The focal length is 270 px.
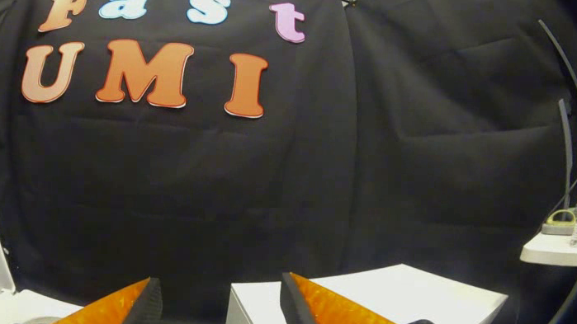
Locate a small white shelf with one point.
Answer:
(559,251)

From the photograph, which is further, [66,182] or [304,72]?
[304,72]

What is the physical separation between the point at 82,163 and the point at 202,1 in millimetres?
1063

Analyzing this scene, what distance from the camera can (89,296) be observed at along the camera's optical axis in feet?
3.02

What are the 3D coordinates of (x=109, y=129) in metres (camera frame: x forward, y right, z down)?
(0.925, -0.740, -0.163)

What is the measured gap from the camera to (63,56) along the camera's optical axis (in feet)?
2.67

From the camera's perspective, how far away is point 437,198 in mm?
959

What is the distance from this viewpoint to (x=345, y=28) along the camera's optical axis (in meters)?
1.31

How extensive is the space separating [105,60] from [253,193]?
97.3cm

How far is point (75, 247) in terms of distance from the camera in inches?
34.91

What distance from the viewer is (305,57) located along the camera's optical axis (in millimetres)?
1218

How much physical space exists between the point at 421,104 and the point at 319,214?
2.496 ft

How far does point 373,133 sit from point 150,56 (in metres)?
1.12

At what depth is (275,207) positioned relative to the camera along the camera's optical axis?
46.76 inches

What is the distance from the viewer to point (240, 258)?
1149 millimetres

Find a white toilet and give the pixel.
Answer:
(18,314)

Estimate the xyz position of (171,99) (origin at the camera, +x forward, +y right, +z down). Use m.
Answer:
(1.002, -0.475, -0.306)
